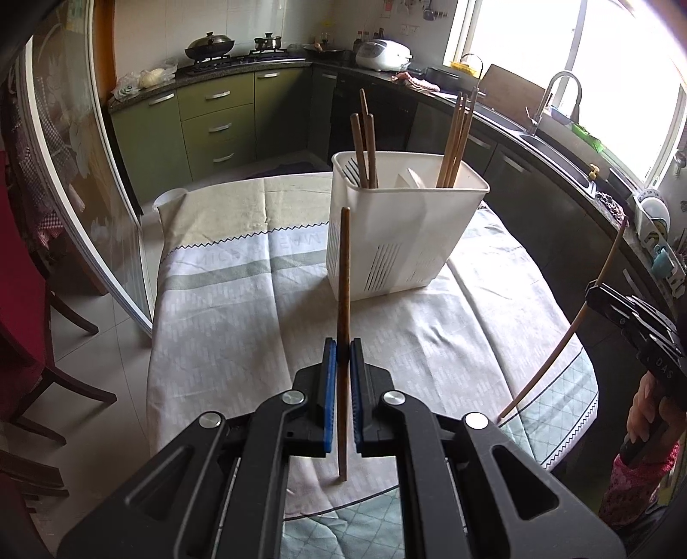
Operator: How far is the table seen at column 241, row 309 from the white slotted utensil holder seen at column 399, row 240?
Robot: My estimate is 18.7 centimeters.
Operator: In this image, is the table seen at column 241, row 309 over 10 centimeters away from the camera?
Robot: Yes
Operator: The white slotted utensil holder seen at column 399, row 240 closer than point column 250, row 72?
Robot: Yes
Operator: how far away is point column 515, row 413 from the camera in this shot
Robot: The depth is 23.6 centimeters.
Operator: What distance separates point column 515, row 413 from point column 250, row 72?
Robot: approx 178.0 centimeters
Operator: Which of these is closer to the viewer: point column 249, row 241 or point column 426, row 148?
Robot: Pretty sure it's point column 249, row 241.
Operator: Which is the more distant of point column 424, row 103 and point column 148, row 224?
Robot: Point column 148, row 224 is further away.
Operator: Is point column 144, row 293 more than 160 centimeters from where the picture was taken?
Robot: No
